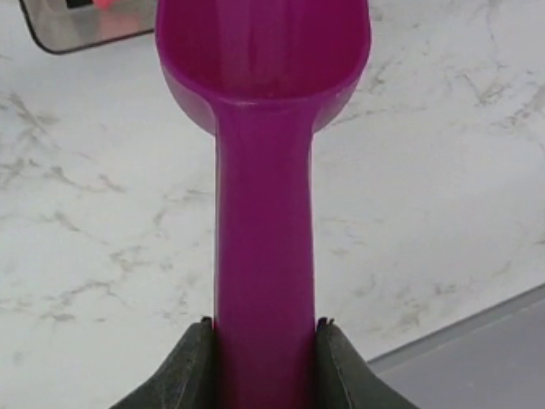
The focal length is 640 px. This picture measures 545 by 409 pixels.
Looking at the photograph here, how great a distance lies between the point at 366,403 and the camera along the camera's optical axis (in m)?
0.092

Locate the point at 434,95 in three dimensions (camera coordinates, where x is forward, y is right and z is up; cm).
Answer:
(37.9, 9.5, 6.4)

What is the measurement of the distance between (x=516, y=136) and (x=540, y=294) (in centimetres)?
17.6

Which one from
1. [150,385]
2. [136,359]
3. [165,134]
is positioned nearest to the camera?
[150,385]

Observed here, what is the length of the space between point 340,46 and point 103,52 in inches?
7.56

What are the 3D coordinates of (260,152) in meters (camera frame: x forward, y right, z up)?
(0.142, -0.003, 0.011)

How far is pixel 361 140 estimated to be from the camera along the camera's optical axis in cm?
38.0

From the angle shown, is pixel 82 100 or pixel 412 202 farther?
pixel 412 202

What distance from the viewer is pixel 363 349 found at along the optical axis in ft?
1.533

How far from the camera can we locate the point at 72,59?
0.313 metres

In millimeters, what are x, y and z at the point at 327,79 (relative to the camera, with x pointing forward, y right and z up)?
(153, 13, 29)

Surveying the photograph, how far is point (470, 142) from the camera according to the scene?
15.86 inches

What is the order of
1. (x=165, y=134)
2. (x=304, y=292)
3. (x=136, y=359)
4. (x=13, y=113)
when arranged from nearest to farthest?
(x=304, y=292)
(x=13, y=113)
(x=165, y=134)
(x=136, y=359)

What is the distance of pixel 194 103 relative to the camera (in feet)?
0.502

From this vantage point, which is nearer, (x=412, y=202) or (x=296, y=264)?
(x=296, y=264)

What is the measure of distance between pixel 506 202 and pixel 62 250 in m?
0.290

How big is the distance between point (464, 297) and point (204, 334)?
0.378 metres

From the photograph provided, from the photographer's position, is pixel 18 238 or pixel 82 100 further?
pixel 18 238

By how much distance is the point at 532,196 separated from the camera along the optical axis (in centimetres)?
44.0

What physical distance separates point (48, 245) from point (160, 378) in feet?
0.897

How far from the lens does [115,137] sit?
0.338 m

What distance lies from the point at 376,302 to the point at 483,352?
147 millimetres

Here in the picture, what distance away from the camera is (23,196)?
0.339 meters
